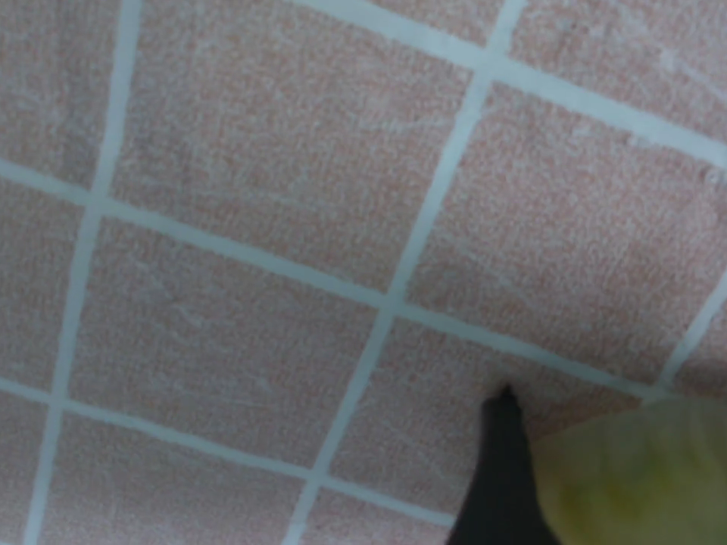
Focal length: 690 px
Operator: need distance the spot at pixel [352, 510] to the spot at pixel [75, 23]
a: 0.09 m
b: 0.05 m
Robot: a
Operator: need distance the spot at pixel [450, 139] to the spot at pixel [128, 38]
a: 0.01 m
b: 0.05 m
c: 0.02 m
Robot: b
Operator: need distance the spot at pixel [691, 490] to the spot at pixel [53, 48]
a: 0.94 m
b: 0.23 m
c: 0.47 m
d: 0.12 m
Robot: d
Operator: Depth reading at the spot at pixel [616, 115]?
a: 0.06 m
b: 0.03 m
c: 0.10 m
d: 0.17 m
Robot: c
